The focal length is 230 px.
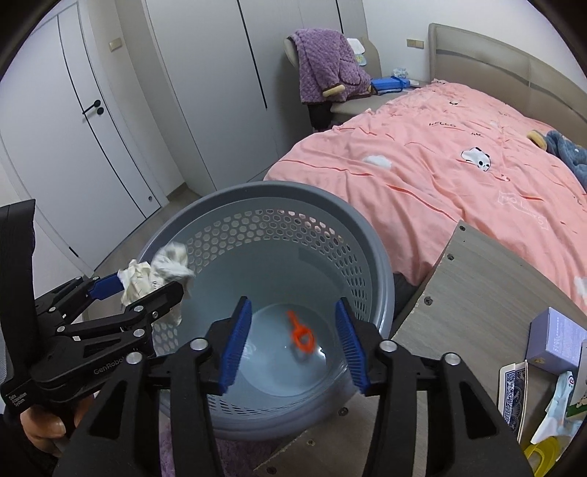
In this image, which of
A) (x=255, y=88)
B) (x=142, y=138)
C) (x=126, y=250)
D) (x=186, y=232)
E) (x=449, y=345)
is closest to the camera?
(x=449, y=345)

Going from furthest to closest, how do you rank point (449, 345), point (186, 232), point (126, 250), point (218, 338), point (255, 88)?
1. point (126, 250)
2. point (255, 88)
3. point (186, 232)
4. point (449, 345)
5. point (218, 338)

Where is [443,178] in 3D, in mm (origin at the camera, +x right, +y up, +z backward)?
(312, 142, -383)

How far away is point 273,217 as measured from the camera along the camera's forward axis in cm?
28.7

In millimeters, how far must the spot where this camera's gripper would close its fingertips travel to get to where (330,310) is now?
250

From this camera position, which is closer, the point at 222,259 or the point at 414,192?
the point at 222,259

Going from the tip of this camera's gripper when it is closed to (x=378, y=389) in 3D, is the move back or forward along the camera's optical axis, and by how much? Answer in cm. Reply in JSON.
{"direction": "back", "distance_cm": 6.7}

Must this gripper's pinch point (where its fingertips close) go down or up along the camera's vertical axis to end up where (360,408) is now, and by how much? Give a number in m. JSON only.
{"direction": "down", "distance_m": 0.077}

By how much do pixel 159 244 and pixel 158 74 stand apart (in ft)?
3.581

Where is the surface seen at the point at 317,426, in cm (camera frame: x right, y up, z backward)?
(1.6, -12.6, -11.9)

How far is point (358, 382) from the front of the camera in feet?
0.229

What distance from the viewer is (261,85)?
107.9 centimetres

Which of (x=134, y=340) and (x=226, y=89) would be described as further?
(x=226, y=89)

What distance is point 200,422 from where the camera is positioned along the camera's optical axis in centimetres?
4.2

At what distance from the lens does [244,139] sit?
121.5 cm

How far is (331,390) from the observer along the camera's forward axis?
0.383ft

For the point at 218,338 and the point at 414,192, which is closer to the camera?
the point at 218,338

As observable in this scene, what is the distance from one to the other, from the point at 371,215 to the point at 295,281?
17.9 cm

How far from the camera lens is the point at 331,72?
2.819 feet

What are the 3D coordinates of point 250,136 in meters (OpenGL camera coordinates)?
(-0.266, 0.656, -1.229)

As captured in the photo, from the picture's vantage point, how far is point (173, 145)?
1.227 m

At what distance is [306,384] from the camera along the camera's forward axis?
0.319 metres

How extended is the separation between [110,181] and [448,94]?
228.0cm

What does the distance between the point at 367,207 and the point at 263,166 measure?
1176 mm

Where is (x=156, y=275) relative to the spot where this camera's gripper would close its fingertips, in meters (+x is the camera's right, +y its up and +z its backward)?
(-0.115, 0.012, -0.031)

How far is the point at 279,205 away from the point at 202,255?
0.127m

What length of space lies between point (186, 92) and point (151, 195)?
902mm
